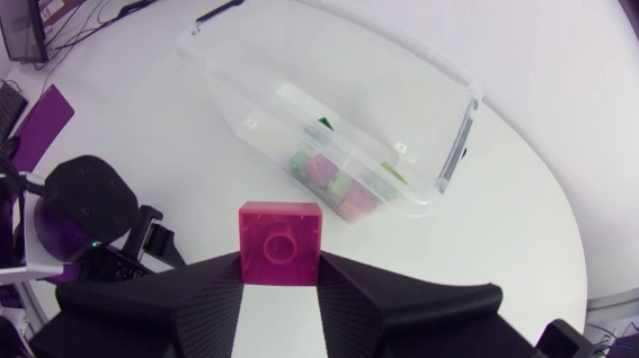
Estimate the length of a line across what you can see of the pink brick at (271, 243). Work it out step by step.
Real span ≈ 3.1 cm
Edges: (240, 243), (320, 243)
Apparent span = 320 - 240 = 80 px
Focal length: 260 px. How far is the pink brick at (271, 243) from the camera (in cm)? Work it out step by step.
Distance from the camera = focal length · real span / apparent span = 260 · 3.1 / 80 = 10.1 cm
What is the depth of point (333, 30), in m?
0.277
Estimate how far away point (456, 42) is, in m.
0.369
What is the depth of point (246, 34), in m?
0.275
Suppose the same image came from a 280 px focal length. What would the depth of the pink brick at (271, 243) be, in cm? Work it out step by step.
Distance from the camera = focal length · real span / apparent span = 280 · 3.1 / 80 = 10.8 cm
